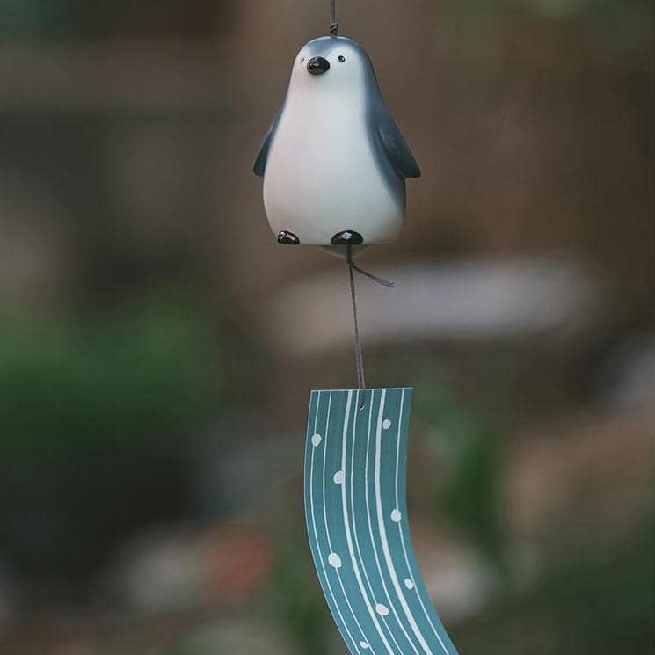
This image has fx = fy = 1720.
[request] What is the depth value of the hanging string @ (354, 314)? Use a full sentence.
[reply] Seen from the camera, the hanging string @ (354, 314) lies at a depth of 594mm.
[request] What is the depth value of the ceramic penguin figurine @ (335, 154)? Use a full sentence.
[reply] Seen from the camera, the ceramic penguin figurine @ (335, 154) lies at a depth of 594mm.
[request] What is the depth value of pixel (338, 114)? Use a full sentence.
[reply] Seen from the camera, pixel (338, 114) lies at a depth of 596mm.
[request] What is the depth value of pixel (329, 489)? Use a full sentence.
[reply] Seen from the camera, pixel (329, 489) lies at a depth of 606mm.
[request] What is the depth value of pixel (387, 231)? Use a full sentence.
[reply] Seen from the camera, pixel (387, 231) lies at a depth of 608mm.
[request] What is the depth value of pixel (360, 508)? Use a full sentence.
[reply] Seen from the camera, pixel (360, 508) lies at a depth of 608mm.
